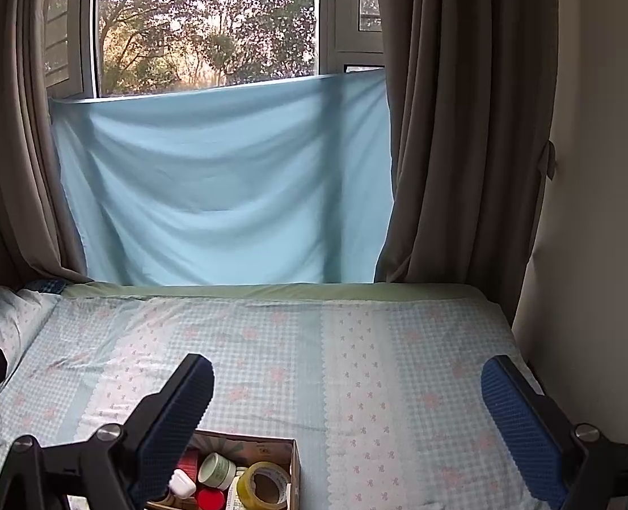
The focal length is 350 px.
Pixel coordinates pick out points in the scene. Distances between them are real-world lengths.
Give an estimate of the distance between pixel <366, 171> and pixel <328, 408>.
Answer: That's roughly 75.7 centimeters.
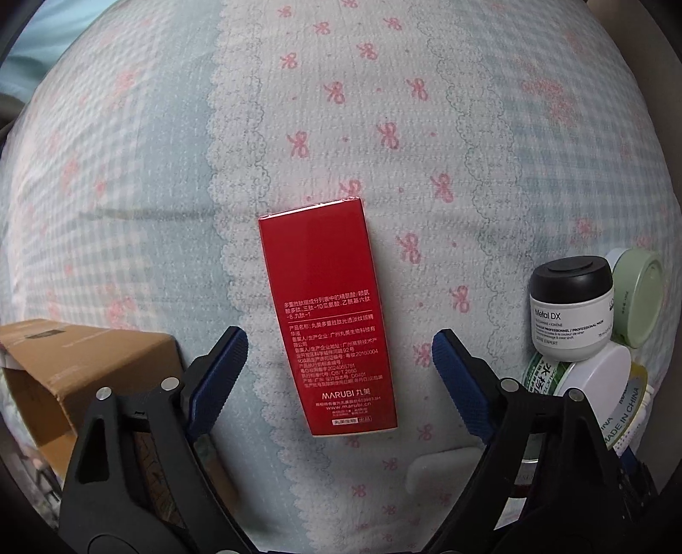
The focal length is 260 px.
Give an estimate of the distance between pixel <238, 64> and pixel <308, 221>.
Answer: That's roughly 13.5 centimeters.
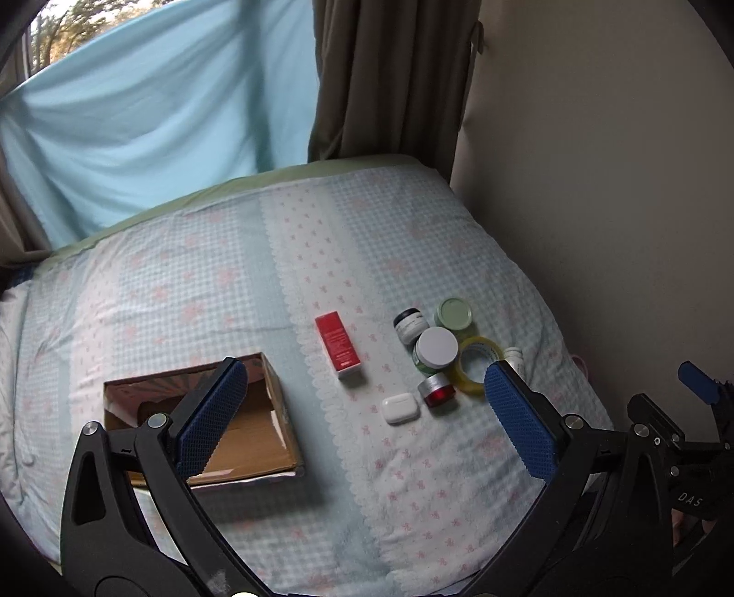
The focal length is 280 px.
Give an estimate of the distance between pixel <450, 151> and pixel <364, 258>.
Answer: That's roughly 57.1 centimeters.
